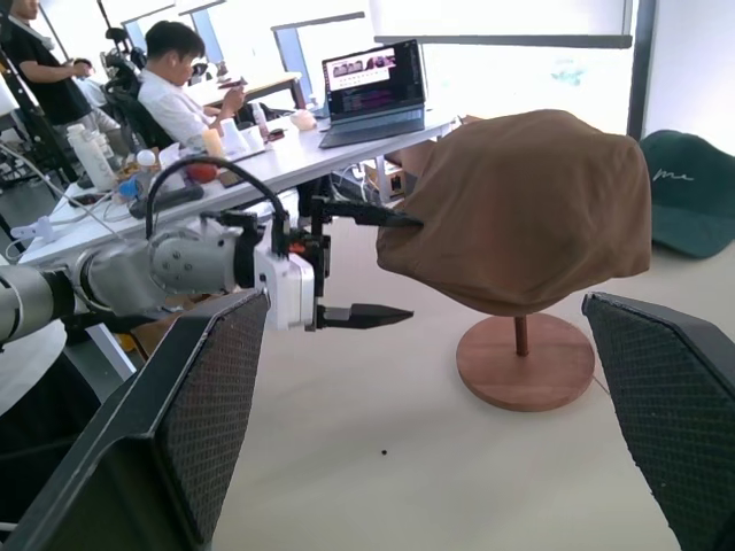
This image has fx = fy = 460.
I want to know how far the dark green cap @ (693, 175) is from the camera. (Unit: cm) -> Roughly 62.9 centimeters
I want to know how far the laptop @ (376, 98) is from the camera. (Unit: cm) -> Roughly 138.7 centimeters
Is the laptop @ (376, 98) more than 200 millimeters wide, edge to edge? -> Yes
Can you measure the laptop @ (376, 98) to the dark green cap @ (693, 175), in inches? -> Roughly 37.6 inches
